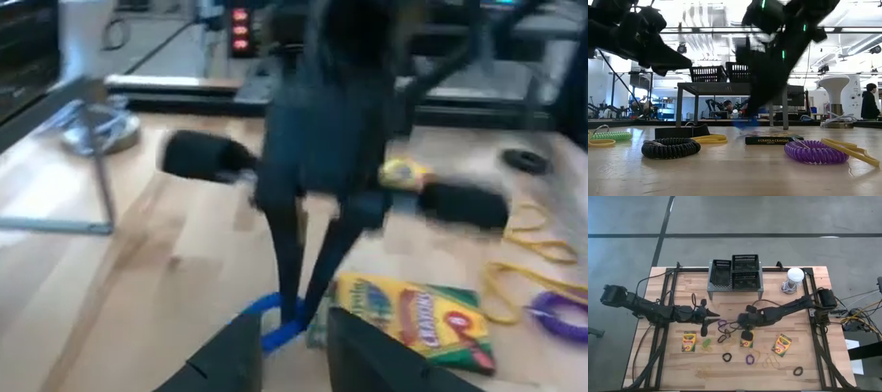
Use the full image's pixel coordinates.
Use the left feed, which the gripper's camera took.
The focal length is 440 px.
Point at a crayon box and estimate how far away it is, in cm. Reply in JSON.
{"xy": [414, 318], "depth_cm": 29.2}
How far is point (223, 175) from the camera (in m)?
0.250
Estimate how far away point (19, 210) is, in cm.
42.3
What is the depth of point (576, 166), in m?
0.508
